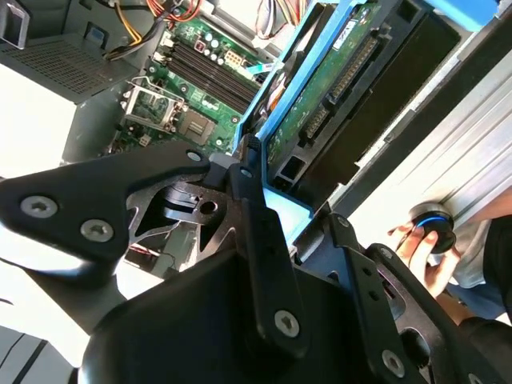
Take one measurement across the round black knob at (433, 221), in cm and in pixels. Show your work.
True span ≈ 7.2 cm
Opposite edges: (421, 204), (450, 246)
Span in the image = √((450 - 421)² + (246 - 204)²) = 51 px
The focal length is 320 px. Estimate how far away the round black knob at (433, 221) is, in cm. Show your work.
Distance = focal length × true span / span in the image = 320 × 7.2 / 51 = 45.2 cm
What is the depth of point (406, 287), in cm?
10.7
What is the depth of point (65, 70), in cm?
30.2
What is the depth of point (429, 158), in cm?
44.9
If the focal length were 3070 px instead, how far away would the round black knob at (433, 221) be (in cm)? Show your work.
Distance = focal length × true span / span in the image = 3070 × 7.2 / 51 = 433.4 cm
